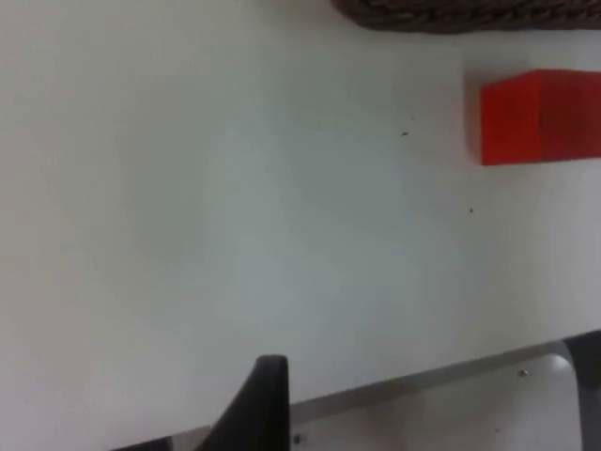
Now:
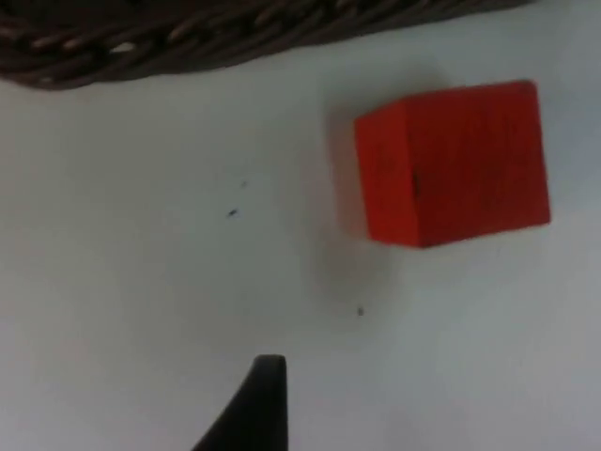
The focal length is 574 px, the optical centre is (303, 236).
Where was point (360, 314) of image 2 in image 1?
[471, 212]
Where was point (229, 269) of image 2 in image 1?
[398, 170]
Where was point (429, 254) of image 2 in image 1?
[513, 181]
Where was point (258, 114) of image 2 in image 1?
[426, 74]
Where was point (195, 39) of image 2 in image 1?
[449, 16]
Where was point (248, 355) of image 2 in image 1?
[403, 228]
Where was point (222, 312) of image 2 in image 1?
[391, 197]
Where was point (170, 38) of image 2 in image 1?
[436, 14]
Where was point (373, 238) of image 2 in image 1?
[484, 164]
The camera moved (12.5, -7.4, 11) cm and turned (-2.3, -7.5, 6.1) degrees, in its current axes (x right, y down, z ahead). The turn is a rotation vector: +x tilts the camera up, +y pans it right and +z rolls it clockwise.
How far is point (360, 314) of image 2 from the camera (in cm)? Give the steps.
In image 1: (471, 212)
Lens distortion: small
With the camera's turn undone = (471, 212) rotated by (2.3, 7.5, -6.1) degrees = (552, 164)
Shift in x = 552 − 360 = 192 px
Pixels from centre = 552 − 303 = 249 px
Depth = (focal length × move right − pixels from centre × move ahead) ÷ shift = (574 × 12.5 − 249 × 11) ÷ 192 = (7175 − 2739) ÷ 192 = 4436 ÷ 192 = 23.1 cm
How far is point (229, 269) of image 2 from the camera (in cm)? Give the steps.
In image 1: (398, 170)
Lens distortion: small
With the camera's turn undone = (398, 170) rotated by (2.3, 7.5, -6.1) degrees = (469, 130)
Shift in x = 469 − 229 = 240 px
Pixels from centre = 469 − 303 = 166 px
Depth = (focal length × move right − pixels from centre × move ahead) ÷ shift = (574 × 12.5 − 166 × 11) ÷ 240 = (7175 − 1826) ÷ 240 = 5349 ÷ 240 = 22.3 cm
